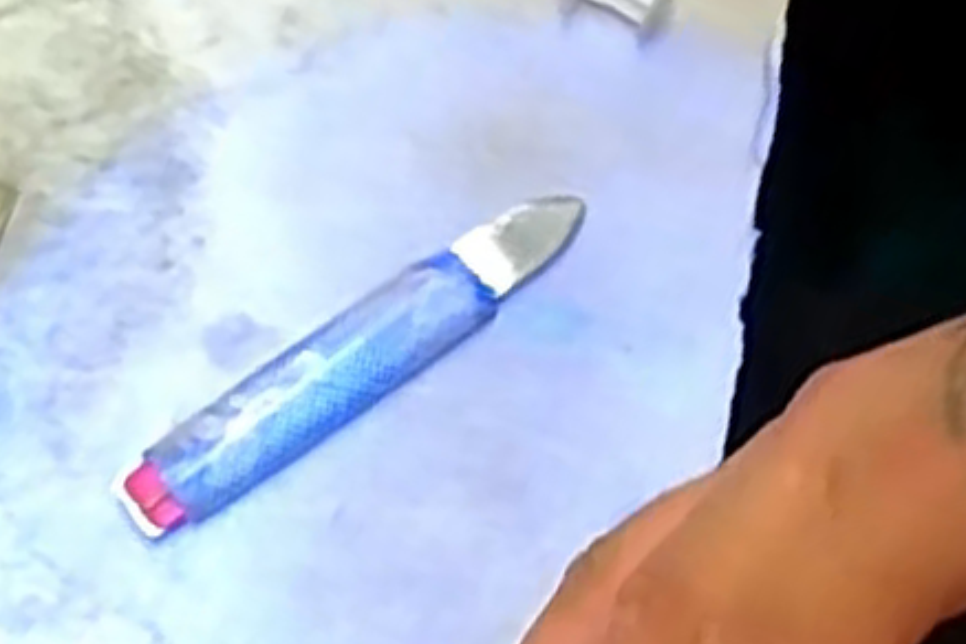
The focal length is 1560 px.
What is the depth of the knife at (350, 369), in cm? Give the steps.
Opposite edges: (129, 518), (582, 202)
Actual size parallel to the image plane ≈ 16.8 cm
Size in pixels = √((582 - 129)² + (518 - 202)²) = 552 px
Depth = focal length · actual size / size in pixels = 1560 · 16.8 / 552 = 47.5 cm
